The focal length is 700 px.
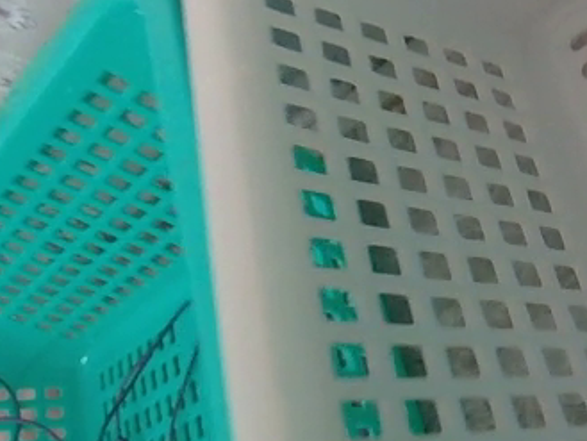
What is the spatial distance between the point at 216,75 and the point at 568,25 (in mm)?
113

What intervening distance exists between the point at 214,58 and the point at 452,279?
0.223 feet

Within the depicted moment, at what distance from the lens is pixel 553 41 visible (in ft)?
0.673

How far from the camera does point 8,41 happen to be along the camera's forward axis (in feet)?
0.751

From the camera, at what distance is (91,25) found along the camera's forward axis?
0.204 meters

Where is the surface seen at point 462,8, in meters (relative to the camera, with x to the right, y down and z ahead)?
(0.046, -0.058, 0.196)

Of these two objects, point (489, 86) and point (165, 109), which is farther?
point (489, 86)

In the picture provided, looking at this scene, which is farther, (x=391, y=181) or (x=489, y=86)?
(x=489, y=86)

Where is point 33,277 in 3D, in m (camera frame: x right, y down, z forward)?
(-0.118, 0.026, 0.306)

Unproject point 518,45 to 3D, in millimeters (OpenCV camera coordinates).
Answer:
(64, -50, 205)

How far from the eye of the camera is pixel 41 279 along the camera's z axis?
1.009 ft

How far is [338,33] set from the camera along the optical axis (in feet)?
0.534

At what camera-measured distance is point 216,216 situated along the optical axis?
0.441ft

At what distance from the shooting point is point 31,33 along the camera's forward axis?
228mm

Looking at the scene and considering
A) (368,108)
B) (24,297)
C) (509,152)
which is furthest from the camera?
(24,297)

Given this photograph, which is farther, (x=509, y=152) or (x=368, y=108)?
(x=509, y=152)

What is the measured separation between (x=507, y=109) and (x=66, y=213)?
0.172 m

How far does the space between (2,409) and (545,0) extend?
29.4 centimetres

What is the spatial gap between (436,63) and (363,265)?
0.232 ft

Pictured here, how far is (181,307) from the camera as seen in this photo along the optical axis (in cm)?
30.2

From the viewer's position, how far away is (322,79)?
15.3cm

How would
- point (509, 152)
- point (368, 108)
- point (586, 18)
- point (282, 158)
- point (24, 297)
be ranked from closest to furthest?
point (282, 158), point (368, 108), point (509, 152), point (586, 18), point (24, 297)

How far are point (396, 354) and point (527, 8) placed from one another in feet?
0.395
